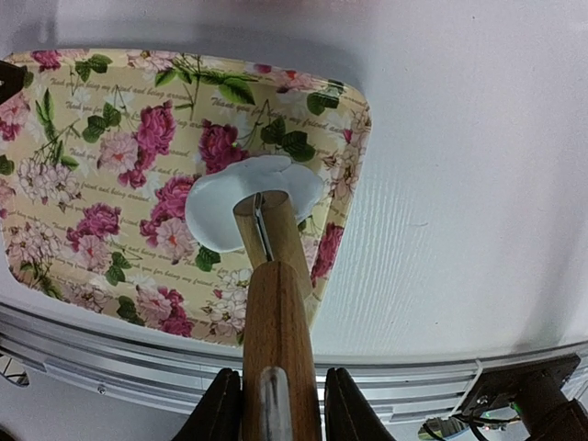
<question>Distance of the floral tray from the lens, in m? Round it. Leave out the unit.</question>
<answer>0.20</answer>
